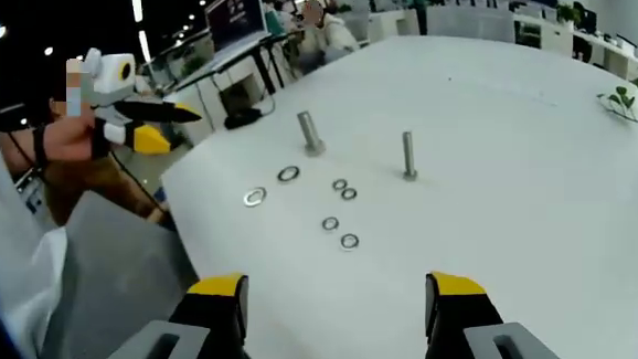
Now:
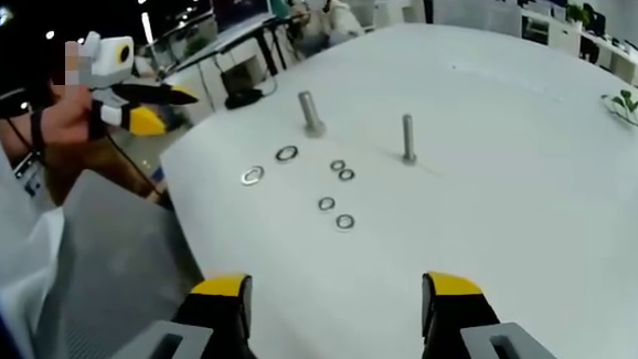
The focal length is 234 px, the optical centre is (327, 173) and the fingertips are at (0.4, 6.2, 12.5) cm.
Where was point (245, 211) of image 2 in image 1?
[249, 232]
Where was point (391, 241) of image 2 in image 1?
[395, 258]
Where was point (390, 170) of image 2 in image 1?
[391, 187]
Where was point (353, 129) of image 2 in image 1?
[354, 147]
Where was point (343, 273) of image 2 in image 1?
[349, 292]
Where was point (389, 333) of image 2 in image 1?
[392, 343]
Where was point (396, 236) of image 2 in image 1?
[400, 254]
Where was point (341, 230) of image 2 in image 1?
[346, 250]
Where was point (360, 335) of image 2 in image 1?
[364, 347]
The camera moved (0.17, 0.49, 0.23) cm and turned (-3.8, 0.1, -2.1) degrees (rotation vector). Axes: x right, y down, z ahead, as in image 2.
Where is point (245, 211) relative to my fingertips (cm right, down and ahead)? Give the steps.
In image 1: (249, 232)
Lens distortion: small
Without the rotation = (249, 232) rotated by (3.8, -0.1, 2.1) degrees = (248, 213)
Shift in x = 248 - 245 = 3 px, too small to triangulate
Depth by eye ≈ 27.3 cm
Right of the camera ≈ -10.1 cm
Down from the camera ≈ 4.6 cm
From the fingertips = (right, down, depth) - fingertips = (-10.1, 4.6, 27.3) - (0.4, 6.2, 12.5) = (-10.5, -1.6, 14.8) cm
Is that point where the fingertips would close? no
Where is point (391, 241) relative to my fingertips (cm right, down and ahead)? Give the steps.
In image 1: (395, 258)
Lens distortion: small
Without the rotation = (395, 258) rotated by (3.8, -0.1, 2.1) degrees = (390, 243)
Shift in y = 243 - 241 = 2 px, too small to triangulate
Depth by eye ≈ 19.9 cm
Right of the camera ≈ 5.7 cm
Down from the camera ≈ 6.1 cm
From the fingertips = (right, down, depth) - fingertips = (5.7, 6.1, 19.9) - (0.4, 6.2, 12.5) = (5.3, -0.1, 7.4) cm
Is that point where the fingertips would close? no
